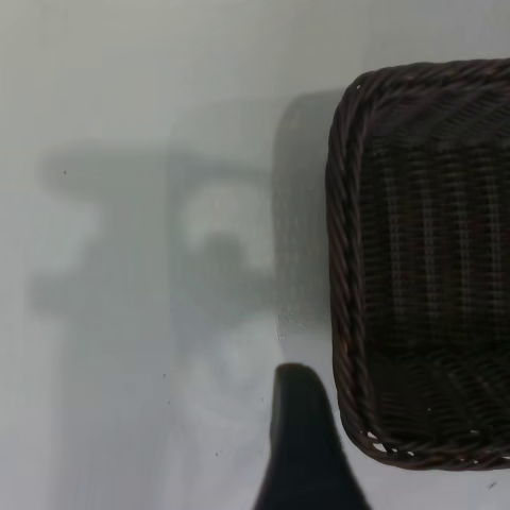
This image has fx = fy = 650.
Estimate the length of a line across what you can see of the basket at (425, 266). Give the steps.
Real size: about 19.7 cm
Edges: (417, 63), (417, 469)
Apparent size = 469 - 63 = 406 px
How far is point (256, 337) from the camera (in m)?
0.422
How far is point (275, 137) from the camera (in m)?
0.417
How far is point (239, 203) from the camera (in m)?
0.418
